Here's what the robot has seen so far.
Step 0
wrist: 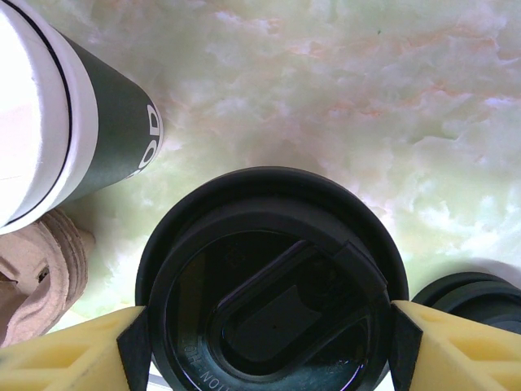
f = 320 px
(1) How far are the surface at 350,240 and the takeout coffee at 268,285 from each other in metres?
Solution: About 0.026 m.
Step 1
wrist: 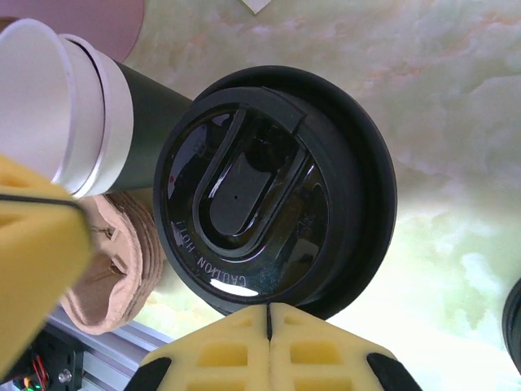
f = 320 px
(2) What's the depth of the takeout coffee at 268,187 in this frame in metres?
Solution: About 0.100 m.
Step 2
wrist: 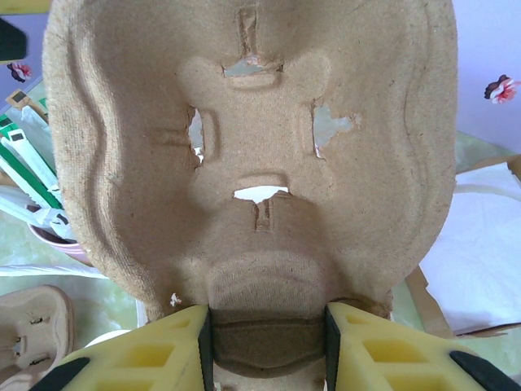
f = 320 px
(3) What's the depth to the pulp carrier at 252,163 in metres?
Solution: About 0.119 m.
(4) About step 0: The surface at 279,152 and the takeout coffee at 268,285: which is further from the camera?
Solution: The surface at 279,152.
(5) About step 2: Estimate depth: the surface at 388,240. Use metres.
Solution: About 0.088 m.
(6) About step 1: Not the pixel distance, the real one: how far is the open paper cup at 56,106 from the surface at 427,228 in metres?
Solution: About 0.238 m.
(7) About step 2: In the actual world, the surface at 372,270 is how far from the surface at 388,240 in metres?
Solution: About 0.010 m.
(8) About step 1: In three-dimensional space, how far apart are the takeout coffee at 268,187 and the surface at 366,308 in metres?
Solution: About 0.140 m.
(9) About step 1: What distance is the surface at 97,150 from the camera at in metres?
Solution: About 0.148 m.
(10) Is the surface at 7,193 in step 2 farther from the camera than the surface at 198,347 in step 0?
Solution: Yes.
